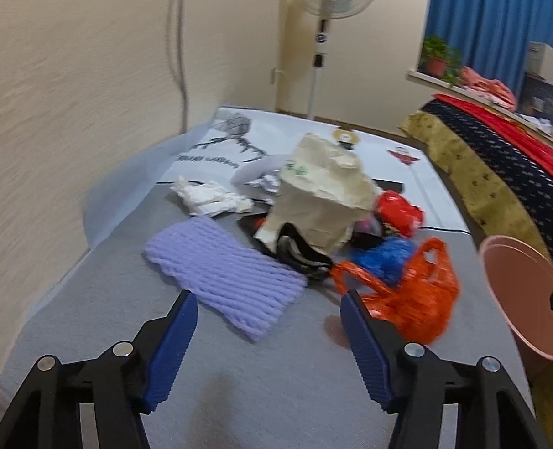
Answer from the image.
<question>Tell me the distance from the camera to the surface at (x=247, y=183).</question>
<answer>The depth is 36.0 centimeters.</answer>
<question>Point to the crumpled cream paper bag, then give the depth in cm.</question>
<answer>(x=320, y=199), 26.5 centimeters</answer>
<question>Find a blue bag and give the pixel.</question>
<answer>(x=389, y=256)</answer>
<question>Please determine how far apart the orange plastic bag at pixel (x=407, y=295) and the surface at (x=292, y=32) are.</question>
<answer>It's about 155.6 centimeters.</answer>
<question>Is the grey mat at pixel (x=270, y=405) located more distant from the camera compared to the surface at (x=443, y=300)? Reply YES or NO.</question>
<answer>NO</answer>
